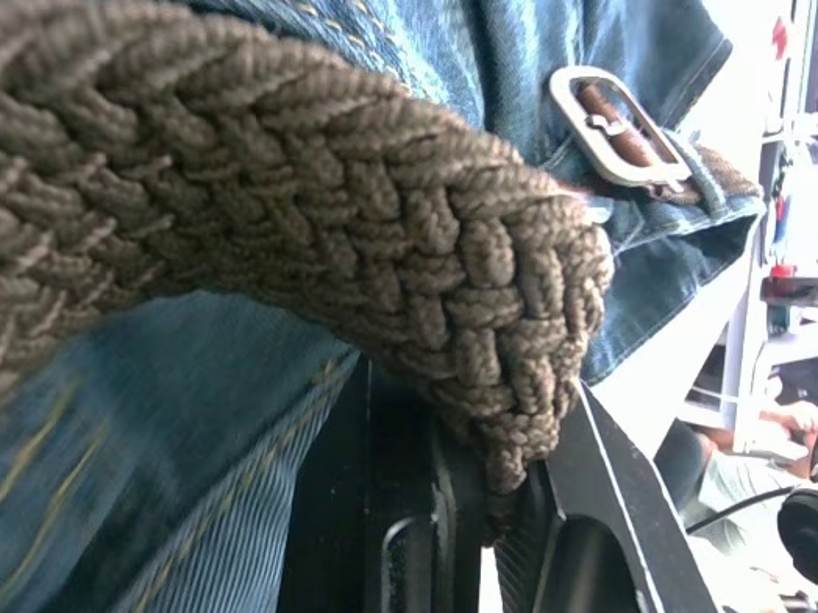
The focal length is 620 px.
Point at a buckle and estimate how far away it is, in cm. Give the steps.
Position in the image: (633, 161)
Edges: (562, 68), (656, 184)
Size in pixels = √((656 - 562)² + (184 - 68)²) = 149 px
True size ≈ 4.8 cm
Depth = focal length × true size / size in pixels = 620 × 4.8 / 149 = 20.0 cm
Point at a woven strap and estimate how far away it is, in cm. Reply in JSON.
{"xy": [116, 153], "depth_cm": 5.4}
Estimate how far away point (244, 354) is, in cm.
10.0
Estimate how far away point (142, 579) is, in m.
0.087
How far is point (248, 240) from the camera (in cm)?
6.0
